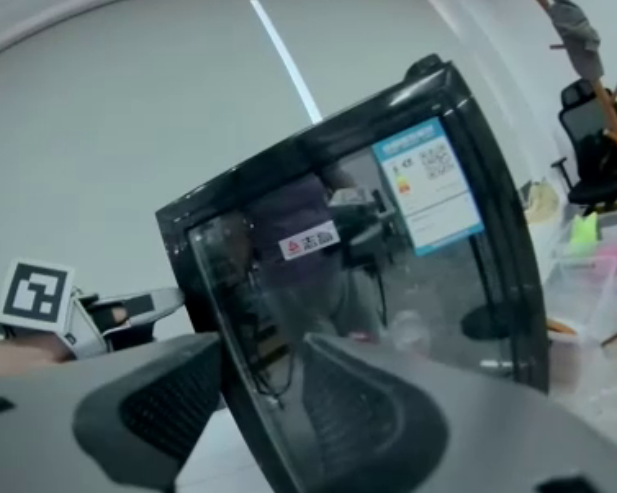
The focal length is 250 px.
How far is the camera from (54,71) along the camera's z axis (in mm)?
619

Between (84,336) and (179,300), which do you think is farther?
(179,300)

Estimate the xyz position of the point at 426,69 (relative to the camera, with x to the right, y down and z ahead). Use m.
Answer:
(0.121, -0.164, 0.196)

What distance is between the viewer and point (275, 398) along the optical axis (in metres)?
0.29

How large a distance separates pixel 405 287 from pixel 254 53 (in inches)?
50.26

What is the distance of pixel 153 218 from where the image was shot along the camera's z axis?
818 mm

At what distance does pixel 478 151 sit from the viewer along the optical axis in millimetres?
201

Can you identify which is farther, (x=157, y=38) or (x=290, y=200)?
(x=157, y=38)

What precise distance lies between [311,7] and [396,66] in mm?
644

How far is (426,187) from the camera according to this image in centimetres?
22.0

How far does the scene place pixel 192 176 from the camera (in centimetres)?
87.3

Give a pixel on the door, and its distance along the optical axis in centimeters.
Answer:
[393, 261], 23.9 centimeters

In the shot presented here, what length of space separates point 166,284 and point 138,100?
31.61 inches

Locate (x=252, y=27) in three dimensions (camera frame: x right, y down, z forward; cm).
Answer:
(-25.2, -115.4, 97.6)

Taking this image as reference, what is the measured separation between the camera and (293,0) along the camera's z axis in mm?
1070

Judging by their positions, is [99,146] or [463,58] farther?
[463,58]

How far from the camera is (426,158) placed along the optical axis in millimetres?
214

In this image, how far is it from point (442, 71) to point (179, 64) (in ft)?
3.87
